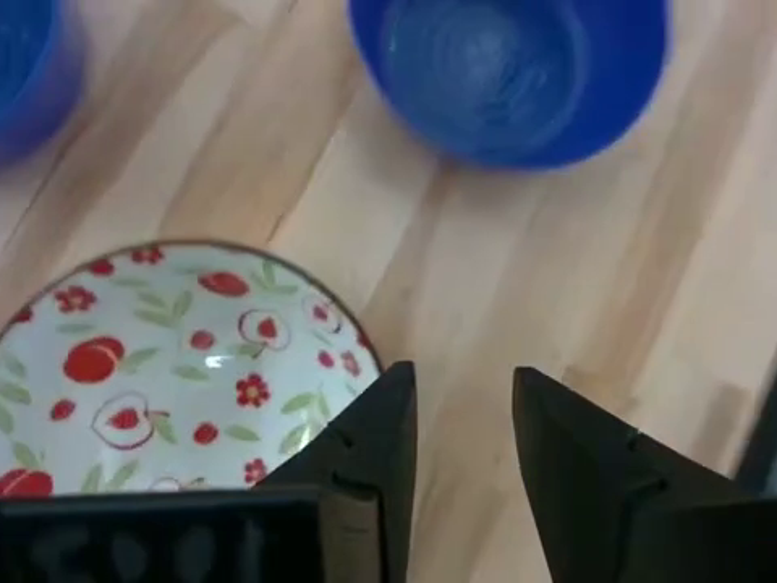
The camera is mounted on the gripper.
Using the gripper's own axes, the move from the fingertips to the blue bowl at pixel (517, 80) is 0.031 meters right, 0.067 meters up and 0.153 meters forward.
